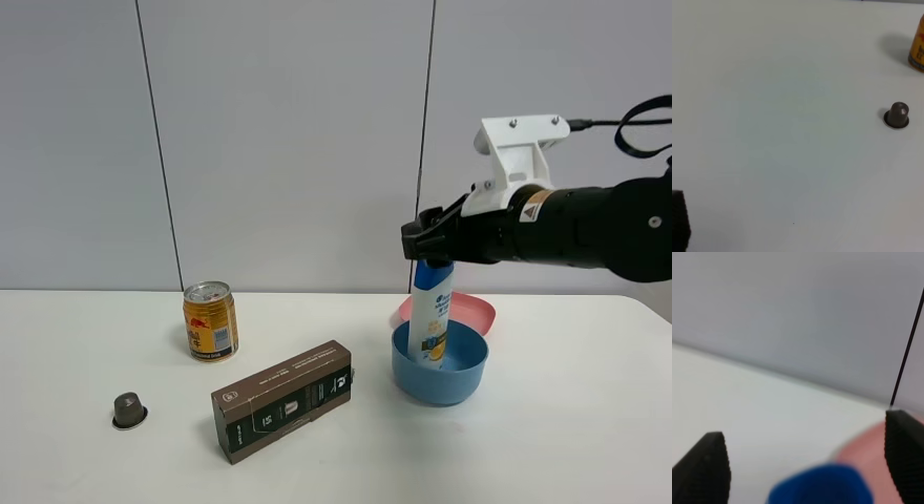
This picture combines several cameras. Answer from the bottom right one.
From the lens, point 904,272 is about 13 inches away.
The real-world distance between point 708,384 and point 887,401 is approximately 10 inches.
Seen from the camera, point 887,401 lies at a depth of 17 inches.
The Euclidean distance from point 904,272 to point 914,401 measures 7 inches.
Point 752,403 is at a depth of 17 inches.
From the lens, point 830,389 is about 18 inches away.
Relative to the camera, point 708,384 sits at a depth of 18 inches.
